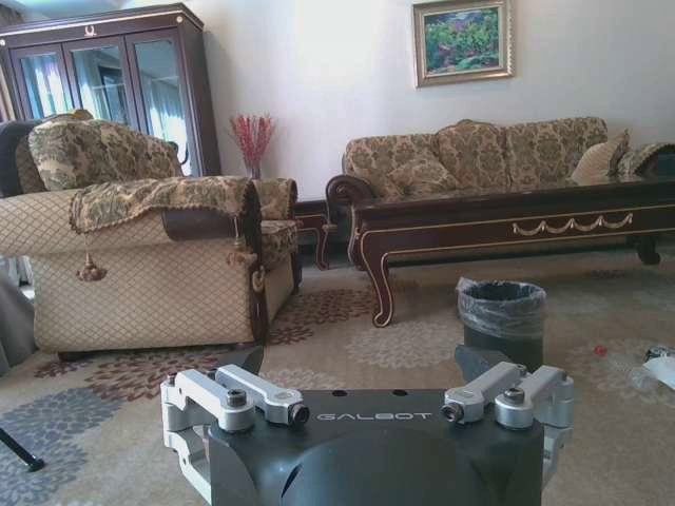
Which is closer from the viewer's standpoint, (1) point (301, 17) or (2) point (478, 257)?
(2) point (478, 257)

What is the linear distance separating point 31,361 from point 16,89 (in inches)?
108.66

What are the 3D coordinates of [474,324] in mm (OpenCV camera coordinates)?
(371, 180, 1145)

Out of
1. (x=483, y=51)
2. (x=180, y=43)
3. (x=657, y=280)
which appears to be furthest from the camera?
(x=483, y=51)

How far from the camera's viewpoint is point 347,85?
3.546 metres

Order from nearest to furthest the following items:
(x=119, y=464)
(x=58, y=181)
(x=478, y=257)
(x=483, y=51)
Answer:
(x=119, y=464) < (x=58, y=181) < (x=478, y=257) < (x=483, y=51)

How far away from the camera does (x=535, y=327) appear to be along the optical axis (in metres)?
1.107

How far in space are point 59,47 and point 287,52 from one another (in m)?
1.777

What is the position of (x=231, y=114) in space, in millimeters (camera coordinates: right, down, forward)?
(-953, -1276, 3650)

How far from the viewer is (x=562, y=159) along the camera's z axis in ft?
10.431

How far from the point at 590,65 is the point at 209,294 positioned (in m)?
3.570

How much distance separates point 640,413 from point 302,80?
3372 mm

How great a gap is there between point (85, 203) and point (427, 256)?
1.953 m

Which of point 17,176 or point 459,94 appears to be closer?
point 17,176

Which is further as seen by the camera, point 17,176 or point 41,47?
point 41,47

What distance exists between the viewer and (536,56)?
3.395m

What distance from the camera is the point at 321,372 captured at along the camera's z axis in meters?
1.365

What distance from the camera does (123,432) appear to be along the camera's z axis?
1.109m

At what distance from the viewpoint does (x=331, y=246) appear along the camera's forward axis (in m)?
3.590

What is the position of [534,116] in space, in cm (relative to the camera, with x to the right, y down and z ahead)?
(163.9, -120.2, 348.0)

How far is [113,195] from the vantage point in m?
1.382

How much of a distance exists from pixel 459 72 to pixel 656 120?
166.6 cm

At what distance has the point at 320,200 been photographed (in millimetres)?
2902
